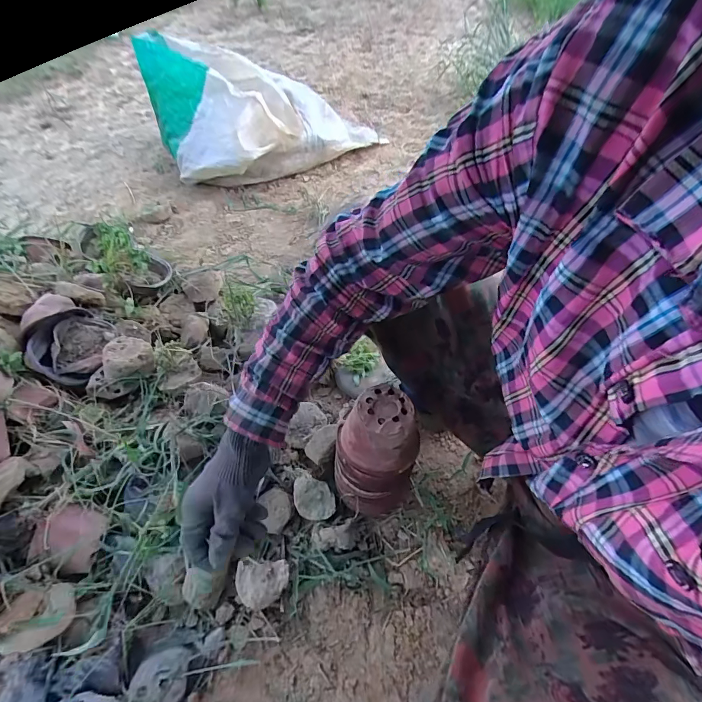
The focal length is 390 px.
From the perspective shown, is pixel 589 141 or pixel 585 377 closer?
pixel 589 141

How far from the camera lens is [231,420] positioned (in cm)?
35.9

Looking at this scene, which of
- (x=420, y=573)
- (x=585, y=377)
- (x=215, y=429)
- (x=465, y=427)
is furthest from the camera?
(x=215, y=429)

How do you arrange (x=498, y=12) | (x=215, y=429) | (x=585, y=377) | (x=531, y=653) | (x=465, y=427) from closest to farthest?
(x=585, y=377)
(x=531, y=653)
(x=465, y=427)
(x=215, y=429)
(x=498, y=12)

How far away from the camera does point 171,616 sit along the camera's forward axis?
516 mm

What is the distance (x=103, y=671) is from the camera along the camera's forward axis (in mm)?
444

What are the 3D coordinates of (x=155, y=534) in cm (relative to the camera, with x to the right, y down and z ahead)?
(-26.6, 25.0, 53.5)

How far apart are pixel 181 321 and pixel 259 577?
499mm

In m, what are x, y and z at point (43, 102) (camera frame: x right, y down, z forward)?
(-1.402, -1.132, 1.798)

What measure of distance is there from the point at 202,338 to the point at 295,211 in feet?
1.626

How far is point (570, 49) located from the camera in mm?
175

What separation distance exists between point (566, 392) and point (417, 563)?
39.9cm

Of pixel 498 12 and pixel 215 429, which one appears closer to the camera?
pixel 215 429

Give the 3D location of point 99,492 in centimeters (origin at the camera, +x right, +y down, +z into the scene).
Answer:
(-34.8, 19.5, 54.4)

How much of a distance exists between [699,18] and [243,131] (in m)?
1.075

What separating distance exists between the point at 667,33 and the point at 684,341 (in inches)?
4.88

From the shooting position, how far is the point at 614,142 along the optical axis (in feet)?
0.583

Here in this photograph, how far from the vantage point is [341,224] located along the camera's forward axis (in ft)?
1.094

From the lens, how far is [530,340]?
0.274m

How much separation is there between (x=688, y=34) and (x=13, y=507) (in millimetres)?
744

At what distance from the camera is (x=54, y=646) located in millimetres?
451

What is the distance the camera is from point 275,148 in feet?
3.406

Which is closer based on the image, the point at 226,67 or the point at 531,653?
the point at 531,653
